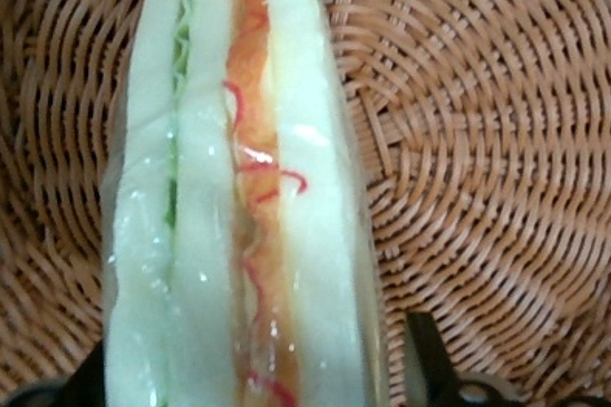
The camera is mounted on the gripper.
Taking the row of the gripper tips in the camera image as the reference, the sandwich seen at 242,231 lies above it.
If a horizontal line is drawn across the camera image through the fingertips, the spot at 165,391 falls below it.
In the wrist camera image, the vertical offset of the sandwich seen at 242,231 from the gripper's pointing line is 4.2 centimeters up.
